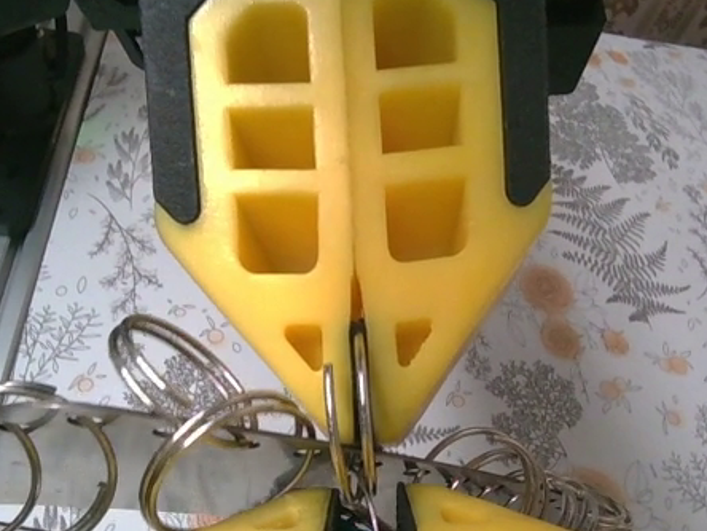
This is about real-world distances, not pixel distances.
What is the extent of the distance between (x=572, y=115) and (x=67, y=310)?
449 millimetres

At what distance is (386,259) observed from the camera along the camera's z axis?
0.262ft

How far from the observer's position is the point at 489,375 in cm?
37.3

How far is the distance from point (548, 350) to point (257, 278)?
0.346 meters

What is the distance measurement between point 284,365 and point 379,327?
1.3 cm

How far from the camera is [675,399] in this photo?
389 millimetres

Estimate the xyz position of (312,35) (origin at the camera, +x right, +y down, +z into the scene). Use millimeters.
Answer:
(-5, -29, 80)

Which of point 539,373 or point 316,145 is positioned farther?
point 539,373

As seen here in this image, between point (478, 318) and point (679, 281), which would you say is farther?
point (679, 281)

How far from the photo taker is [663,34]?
2.552 ft

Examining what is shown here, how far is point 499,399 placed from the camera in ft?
1.197

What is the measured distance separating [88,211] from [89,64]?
150 mm

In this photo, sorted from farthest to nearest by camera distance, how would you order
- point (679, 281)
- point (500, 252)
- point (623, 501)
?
point (679, 281) > point (623, 501) > point (500, 252)

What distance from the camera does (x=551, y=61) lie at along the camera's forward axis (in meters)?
0.128

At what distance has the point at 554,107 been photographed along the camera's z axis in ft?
1.860

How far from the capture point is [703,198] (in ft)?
1.727

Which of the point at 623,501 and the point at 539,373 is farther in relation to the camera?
the point at 539,373

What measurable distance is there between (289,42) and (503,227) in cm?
3.8

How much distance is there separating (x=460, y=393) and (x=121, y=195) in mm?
248

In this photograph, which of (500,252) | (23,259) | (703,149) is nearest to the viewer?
(500,252)

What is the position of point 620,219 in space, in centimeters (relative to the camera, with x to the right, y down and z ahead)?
(21.0, -3.6, 48.6)

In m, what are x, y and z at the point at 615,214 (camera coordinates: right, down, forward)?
(0.208, -0.040, 0.490)

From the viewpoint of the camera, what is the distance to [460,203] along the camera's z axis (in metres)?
0.083
